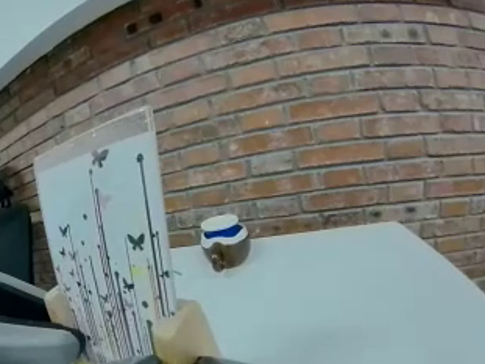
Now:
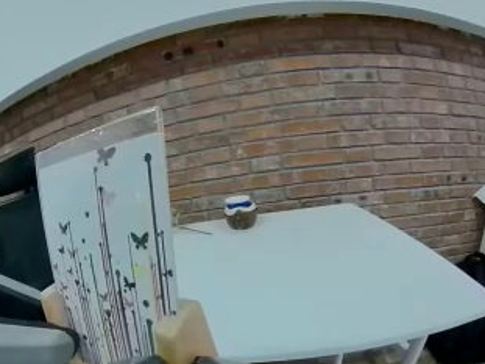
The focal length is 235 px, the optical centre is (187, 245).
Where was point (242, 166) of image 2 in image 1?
[238, 167]
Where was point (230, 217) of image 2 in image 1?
[206, 251]
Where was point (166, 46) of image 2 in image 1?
[128, 16]
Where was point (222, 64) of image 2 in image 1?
[201, 29]
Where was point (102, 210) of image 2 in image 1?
moved
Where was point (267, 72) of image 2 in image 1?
[266, 33]
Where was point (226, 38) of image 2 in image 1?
out of view
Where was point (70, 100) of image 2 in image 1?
[32, 100]
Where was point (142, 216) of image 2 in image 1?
moved
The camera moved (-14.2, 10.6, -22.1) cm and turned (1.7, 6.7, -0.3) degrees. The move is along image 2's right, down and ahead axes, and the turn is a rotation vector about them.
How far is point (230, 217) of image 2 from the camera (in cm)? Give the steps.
Same point in image 1: (206, 251)
Lens distortion: small
Without the rotation = (206, 251) rotated by (-1.7, -6.7, 0.3) degrees = (178, 258)
Shift in x = 178 - 230 = -52 px
Pixels from centre = 178 - 187 = -9 px
Depth = (focal length * move right - pixels from centre * move ahead) / shift = (235 * (-14.2) - (-9) * (-22.1)) / (-52) = (-3337 - 198.9) / (-52) = -3535.9 / (-52) = 68.0 cm
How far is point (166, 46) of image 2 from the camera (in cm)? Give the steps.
Same point in image 1: (128, 16)
Lens distortion: too large to triangulate
Estimated depth: about 71.6 cm
